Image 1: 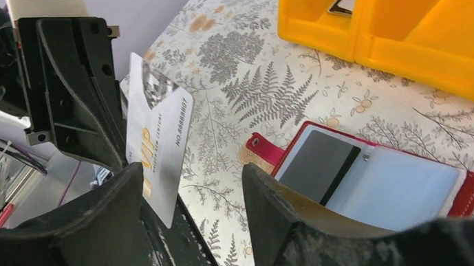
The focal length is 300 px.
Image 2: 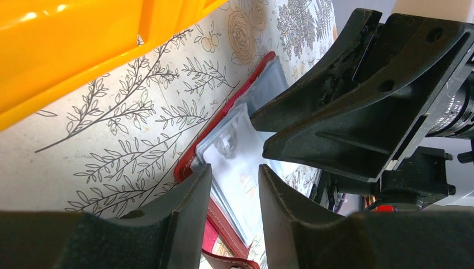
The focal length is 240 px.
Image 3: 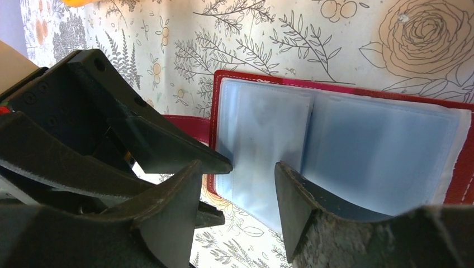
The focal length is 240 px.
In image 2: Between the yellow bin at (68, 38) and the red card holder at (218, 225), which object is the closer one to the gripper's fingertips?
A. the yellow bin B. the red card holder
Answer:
B.
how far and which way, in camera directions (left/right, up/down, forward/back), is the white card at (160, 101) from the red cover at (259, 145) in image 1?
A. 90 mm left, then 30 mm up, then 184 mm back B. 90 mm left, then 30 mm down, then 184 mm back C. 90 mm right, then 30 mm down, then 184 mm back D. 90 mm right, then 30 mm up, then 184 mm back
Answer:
A.
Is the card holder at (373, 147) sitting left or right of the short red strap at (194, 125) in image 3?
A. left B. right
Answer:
B.
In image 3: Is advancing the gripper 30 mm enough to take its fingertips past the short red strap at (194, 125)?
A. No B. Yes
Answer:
A.
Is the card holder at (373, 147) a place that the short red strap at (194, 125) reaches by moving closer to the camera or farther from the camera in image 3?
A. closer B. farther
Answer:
A.
